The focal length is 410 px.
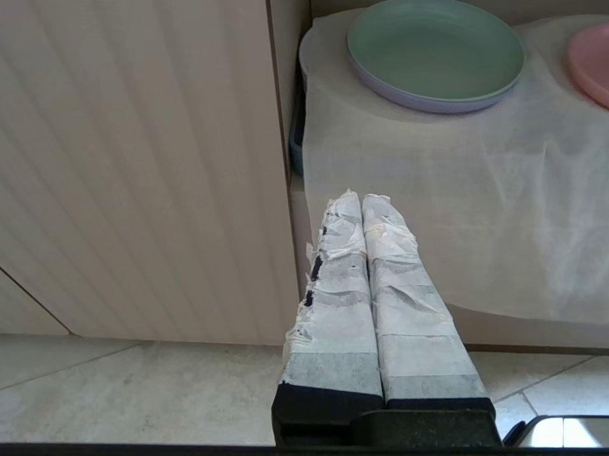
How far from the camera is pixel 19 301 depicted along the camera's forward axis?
0.617 metres

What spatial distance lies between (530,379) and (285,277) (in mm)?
483

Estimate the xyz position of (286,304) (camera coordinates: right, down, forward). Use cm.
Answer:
(-2.4, 10.6, 57.0)

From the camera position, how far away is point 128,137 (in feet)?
1.175

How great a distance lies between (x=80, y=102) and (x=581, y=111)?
1.497 ft

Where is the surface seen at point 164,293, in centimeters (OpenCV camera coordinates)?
(-18.9, 8.9, 56.5)

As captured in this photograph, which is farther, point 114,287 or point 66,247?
point 114,287

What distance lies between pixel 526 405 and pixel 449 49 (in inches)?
22.45

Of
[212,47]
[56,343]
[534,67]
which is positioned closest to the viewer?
[212,47]

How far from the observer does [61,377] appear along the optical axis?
721 millimetres

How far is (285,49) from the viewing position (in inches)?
13.71

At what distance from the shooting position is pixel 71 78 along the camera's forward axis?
0.318 meters

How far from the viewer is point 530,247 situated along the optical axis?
43.4 centimetres

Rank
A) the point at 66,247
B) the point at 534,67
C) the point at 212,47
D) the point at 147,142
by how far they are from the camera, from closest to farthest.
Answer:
the point at 212,47
the point at 147,142
the point at 534,67
the point at 66,247

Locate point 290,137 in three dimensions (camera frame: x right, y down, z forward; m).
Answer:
(-0.013, -0.087, 0.398)

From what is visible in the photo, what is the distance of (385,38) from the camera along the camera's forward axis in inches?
18.73

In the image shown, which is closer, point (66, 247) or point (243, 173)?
point (243, 173)

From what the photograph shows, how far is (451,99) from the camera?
1.337 feet

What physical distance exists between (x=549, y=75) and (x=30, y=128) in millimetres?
506

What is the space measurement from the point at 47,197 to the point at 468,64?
46.7 centimetres

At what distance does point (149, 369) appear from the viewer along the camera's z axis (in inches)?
28.42

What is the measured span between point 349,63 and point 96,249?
14.09 inches

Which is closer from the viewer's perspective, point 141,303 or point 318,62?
point 318,62
